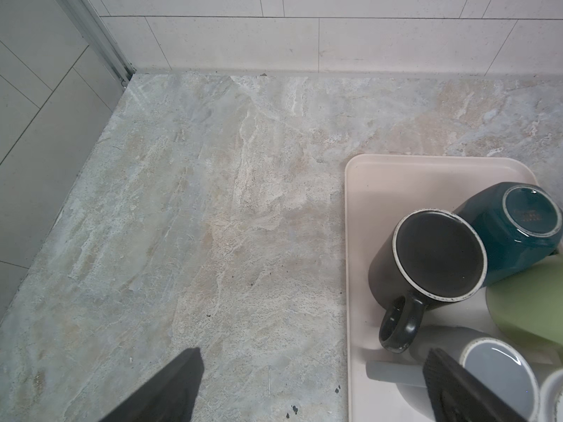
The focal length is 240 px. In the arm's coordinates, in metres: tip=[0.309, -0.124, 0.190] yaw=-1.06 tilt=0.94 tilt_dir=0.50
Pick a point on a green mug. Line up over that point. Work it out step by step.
Green mug: pixel (556, 304)
Where the gripper would land: (313, 351)
Gap right in the picture: about 0.207 m
Gap up in the picture: about 0.033 m
Picture right, in the arm's axes = (cos(yaw), sin(yaw)) = (cos(-1.06), sin(-1.06)) = (0.489, -0.872)
Picture up, in the arm's axes = (-sin(yaw), cos(yaw)) = (0.872, 0.489)
Move = gap right * picture right + gap up * picture up = 0.207 * (0.489, -0.872) + 0.033 * (0.872, 0.489) = (0.130, -0.164) m
New position = tip + move = (0.309, -0.124) + (0.130, -0.164) = (0.439, -0.288) m
Length of the move = sqrt(0.130^2 + (-0.164)^2) = 0.209 m
Lined up already (within 0.02 m)? 0.209 >= 0.02, so no
